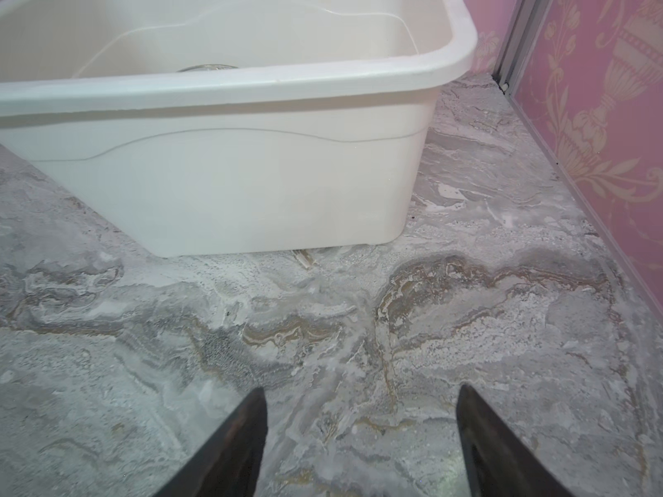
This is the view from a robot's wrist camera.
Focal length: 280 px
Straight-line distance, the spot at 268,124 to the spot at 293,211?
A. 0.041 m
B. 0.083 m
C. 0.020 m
B

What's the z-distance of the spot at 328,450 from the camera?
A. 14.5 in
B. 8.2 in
B

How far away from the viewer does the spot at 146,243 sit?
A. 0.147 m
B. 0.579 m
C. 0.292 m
C

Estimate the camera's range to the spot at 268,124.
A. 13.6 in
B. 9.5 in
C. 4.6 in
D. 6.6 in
D

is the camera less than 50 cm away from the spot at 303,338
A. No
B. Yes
B

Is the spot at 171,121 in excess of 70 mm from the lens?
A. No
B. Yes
B

